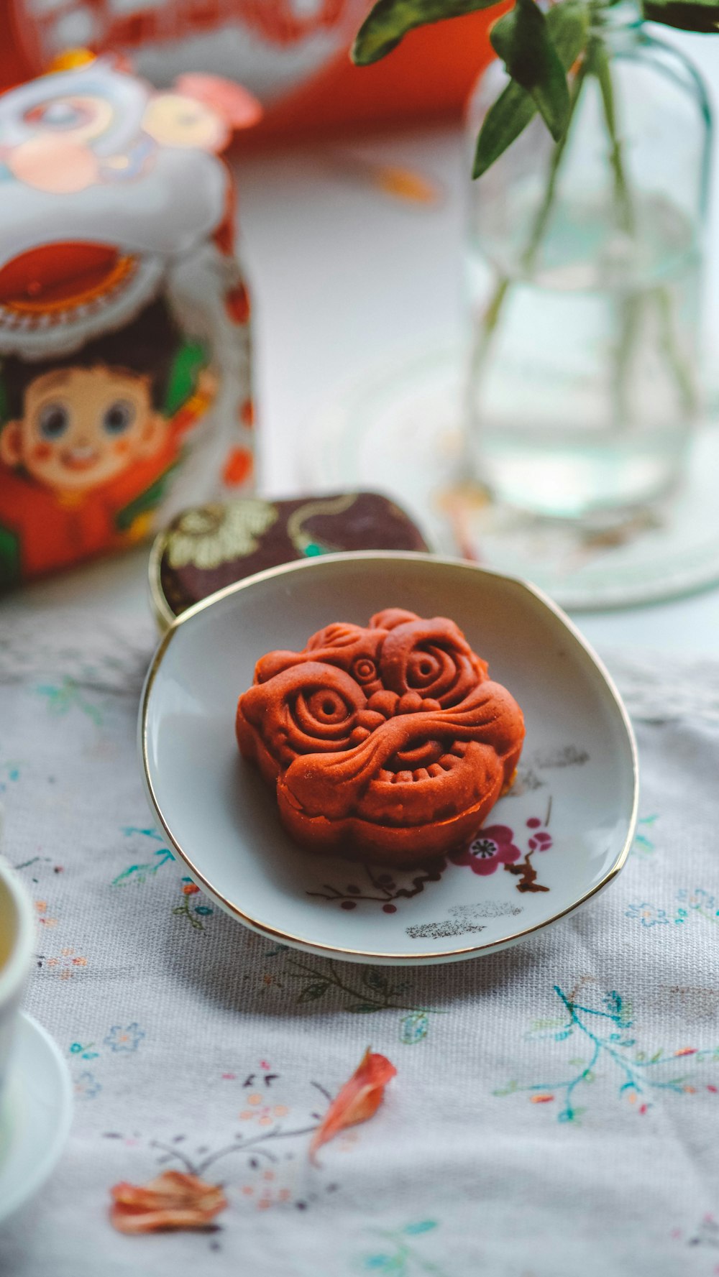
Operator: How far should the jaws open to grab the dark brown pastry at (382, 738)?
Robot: My estimate is 6.1 cm.
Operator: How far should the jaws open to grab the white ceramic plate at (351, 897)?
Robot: My estimate is 11.1 cm.
